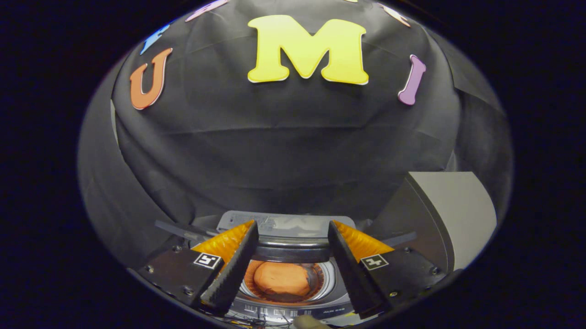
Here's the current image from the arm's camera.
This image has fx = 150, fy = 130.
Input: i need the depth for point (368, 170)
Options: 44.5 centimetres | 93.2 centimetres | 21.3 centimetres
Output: 44.5 centimetres
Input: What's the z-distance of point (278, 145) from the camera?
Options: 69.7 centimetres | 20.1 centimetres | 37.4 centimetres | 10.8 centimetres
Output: 37.4 centimetres
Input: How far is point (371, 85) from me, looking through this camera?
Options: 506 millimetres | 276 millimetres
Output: 276 millimetres
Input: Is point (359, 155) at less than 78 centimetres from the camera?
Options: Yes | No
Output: Yes
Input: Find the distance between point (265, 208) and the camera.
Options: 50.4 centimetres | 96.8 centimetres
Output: 50.4 centimetres
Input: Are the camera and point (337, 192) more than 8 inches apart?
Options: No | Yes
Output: Yes
